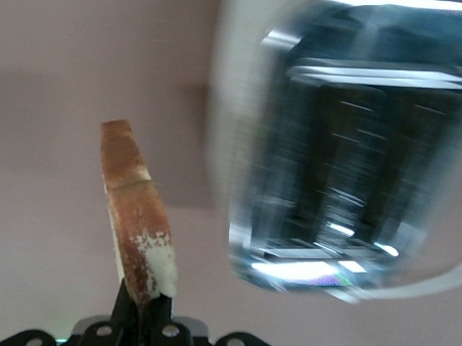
Say the depth of the slice at (136, 221). (in inches) Digits only. -> 5.5
teleop here, will the slice at (136, 221) fit between the pads at 0.4 in open? Return a boolean. -> false
